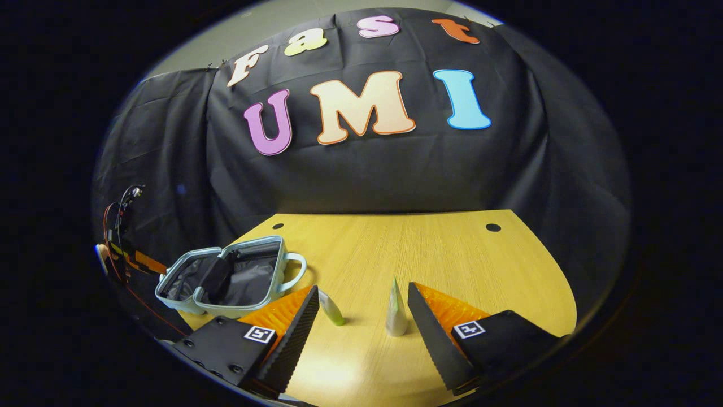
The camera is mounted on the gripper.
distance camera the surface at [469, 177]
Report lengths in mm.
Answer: 598mm.
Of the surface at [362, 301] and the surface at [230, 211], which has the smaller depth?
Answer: The surface at [362, 301].
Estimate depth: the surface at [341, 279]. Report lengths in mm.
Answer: 434mm.
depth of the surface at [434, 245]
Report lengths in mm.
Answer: 513mm.
